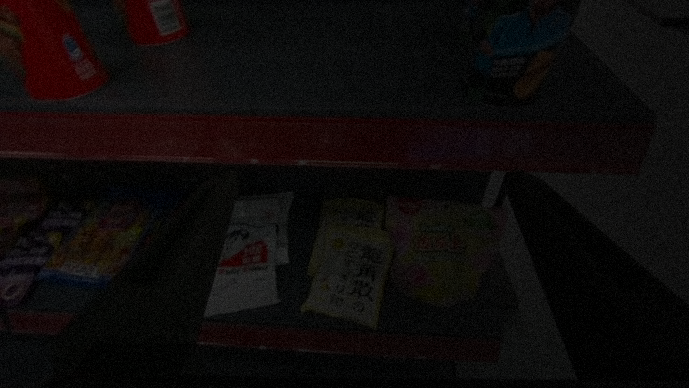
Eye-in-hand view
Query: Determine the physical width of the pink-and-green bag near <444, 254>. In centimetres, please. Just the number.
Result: 15.3
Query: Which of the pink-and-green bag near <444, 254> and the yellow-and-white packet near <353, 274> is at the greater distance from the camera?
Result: yellow-and-white packet
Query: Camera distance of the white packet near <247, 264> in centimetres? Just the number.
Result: 64.8
